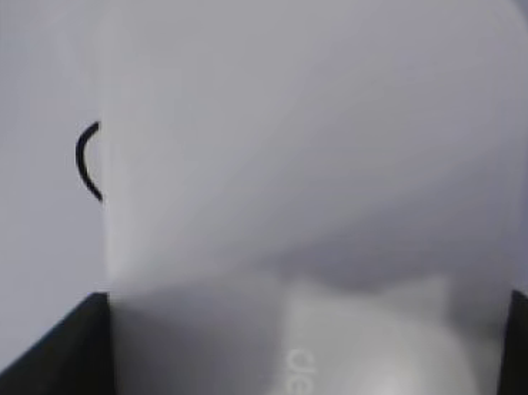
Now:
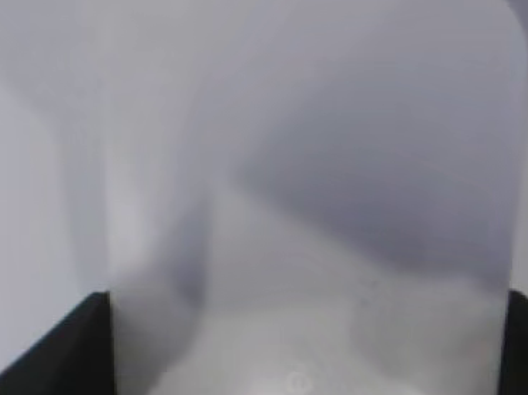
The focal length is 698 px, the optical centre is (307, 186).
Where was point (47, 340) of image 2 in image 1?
on the gripper
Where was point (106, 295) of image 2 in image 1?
on the gripper
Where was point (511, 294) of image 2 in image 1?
on the gripper
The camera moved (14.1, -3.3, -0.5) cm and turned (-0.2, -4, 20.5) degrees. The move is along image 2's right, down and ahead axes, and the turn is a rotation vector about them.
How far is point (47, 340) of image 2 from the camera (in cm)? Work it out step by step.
Same point in image 1: it moves with the camera, so can't triangulate
Depth by eye ~ 9.8 cm
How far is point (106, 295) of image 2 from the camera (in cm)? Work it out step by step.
Same point in image 1: it moves with the camera, so can't triangulate
Depth by eye ~ 11.3 cm
